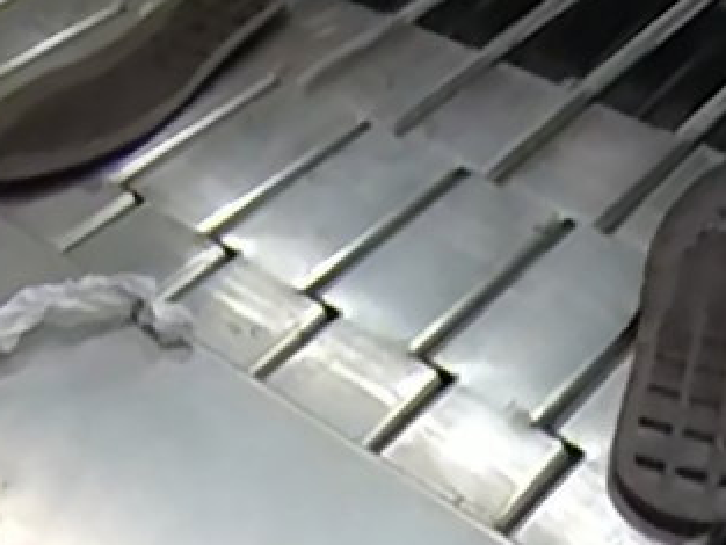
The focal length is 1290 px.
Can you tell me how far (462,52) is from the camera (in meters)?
0.786

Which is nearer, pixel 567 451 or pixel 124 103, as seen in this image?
pixel 567 451

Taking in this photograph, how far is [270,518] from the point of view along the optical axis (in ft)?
1.512

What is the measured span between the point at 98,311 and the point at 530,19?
0.405 m

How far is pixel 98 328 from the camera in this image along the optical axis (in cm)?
53.0

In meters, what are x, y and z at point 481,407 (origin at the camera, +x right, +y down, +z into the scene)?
(0.051, 0.058, 0.564)

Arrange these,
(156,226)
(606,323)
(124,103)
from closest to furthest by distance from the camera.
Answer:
(606,323) < (156,226) < (124,103)

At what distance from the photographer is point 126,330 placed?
20.86 inches

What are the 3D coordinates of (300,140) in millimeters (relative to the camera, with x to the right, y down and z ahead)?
(-34, -72, 706)

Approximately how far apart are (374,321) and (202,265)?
0.098 metres

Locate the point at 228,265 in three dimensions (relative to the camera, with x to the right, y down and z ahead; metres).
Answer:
(-0.066, -0.003, 0.629)

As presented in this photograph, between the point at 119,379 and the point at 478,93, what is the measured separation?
0.327 m

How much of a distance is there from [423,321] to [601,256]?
10.2cm

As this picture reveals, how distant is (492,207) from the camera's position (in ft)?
2.215

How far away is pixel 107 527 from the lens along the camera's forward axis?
0.458 meters

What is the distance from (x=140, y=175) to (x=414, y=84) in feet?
0.572

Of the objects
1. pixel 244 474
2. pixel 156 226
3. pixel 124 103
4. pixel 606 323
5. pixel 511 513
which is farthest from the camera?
pixel 124 103

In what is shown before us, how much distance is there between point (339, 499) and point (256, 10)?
1.401 ft

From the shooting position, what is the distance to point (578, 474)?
54.1cm

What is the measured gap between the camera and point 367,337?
0.594 metres

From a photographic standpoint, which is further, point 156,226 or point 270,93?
point 270,93

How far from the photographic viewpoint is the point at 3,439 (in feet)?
1.606

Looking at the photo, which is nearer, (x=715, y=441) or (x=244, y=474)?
(x=244, y=474)
